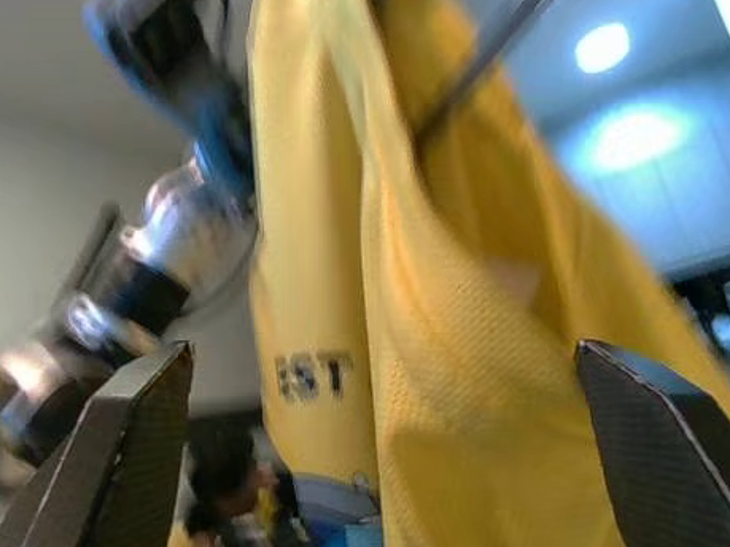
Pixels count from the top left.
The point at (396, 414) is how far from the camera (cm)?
11.3 cm.
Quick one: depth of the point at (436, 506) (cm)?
Maybe 11.3 cm.
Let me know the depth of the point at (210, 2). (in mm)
Somewhere near 337 mm.
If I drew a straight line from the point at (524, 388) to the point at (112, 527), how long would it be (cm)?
Just about 6.4 cm.
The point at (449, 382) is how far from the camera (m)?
The camera is 0.106 m from the point at (449, 382).
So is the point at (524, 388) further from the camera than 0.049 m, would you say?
yep
